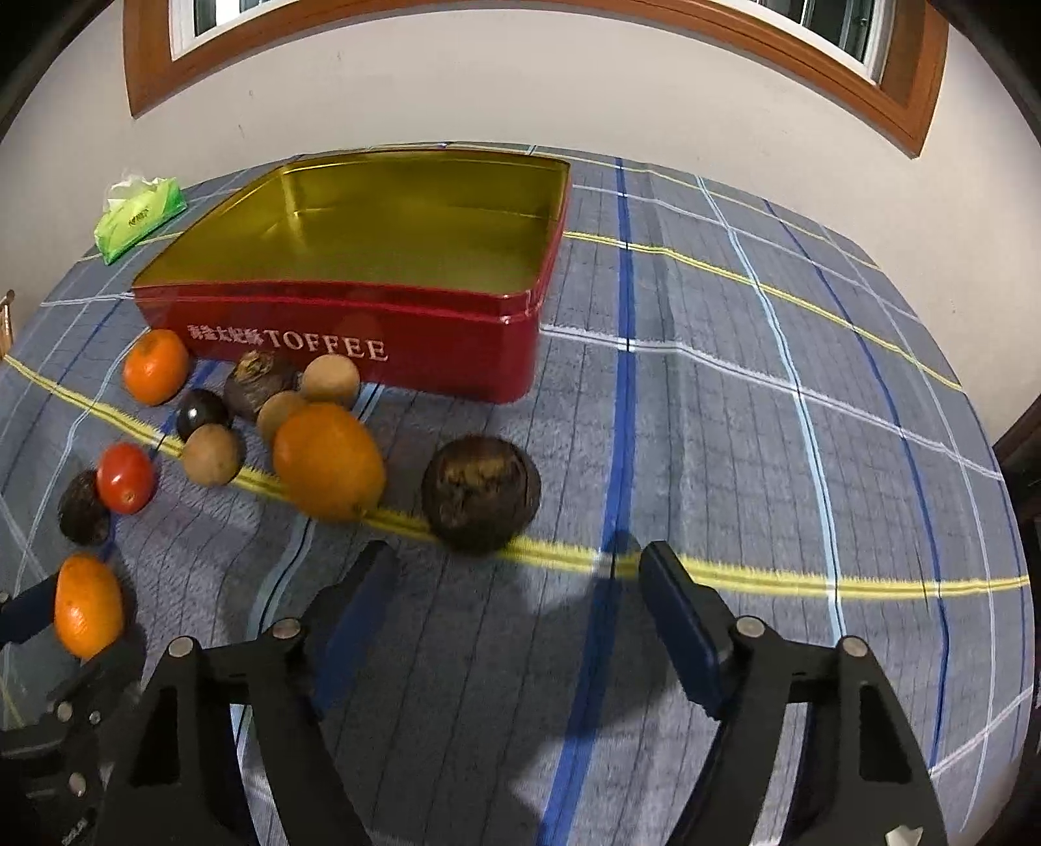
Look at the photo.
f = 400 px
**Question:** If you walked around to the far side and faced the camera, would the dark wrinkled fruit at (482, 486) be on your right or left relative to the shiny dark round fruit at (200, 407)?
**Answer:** Left.

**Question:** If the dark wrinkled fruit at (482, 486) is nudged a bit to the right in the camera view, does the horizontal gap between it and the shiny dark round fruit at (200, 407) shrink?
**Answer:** No.

